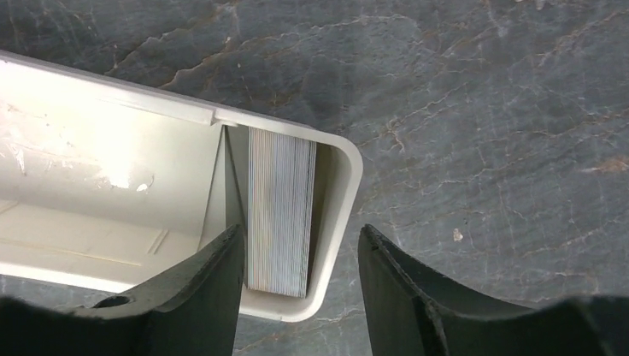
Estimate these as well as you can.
[INFO] farther from lens, the spot at pixel (71,237) or the spot at pixel (169,286): the spot at pixel (71,237)
[INFO] the spot at pixel (236,71) depth from viewpoint: 8.3 inches
[INFO] the spot at pixel (296,199) camera depth: 7.0 inches
[INFO] nearer to lens (the spot at pixel (456,42) / the spot at pixel (620,191)): the spot at pixel (456,42)
[INFO] depth reading for the spot at pixel (193,159): 8.5 inches
[INFO] the spot at pixel (620,191) to the spot at pixel (236,71) dist: 10.7 inches
